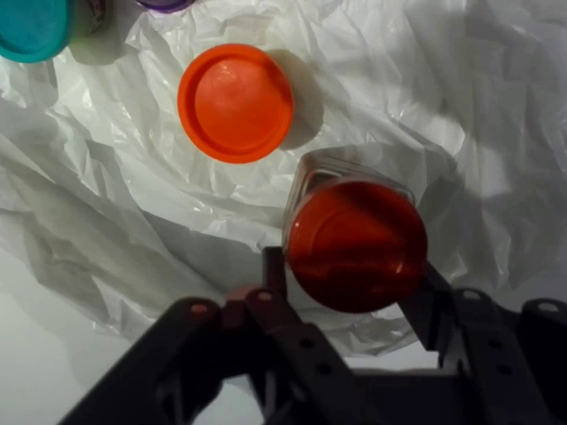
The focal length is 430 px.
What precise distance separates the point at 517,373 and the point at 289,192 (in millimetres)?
178

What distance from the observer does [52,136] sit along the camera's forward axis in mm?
249

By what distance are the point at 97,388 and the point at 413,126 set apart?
19.1cm

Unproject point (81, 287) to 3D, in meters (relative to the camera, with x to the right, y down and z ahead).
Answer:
(-0.094, 0.035, 0.198)

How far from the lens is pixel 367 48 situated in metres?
0.210

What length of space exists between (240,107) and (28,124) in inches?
5.31

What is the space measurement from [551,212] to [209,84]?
0.149 meters

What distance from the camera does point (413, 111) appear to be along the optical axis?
222mm

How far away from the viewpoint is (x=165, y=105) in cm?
24.2

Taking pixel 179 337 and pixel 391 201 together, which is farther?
pixel 391 201

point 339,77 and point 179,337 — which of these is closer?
point 179,337

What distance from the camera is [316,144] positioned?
24.1 centimetres

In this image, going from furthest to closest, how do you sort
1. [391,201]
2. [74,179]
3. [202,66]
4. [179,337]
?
1. [74,179]
2. [202,66]
3. [391,201]
4. [179,337]

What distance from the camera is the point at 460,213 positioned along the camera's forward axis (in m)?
0.231

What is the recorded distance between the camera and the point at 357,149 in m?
0.236

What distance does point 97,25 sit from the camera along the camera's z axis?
21.8 cm

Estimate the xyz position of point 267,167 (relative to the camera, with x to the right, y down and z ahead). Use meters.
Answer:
(-0.010, -0.026, 0.252)

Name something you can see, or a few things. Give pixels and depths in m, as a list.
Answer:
- teal-lidded tub (25, 26): 0.188 m
- red-orange-lidded tub (235, 105): 0.191 m
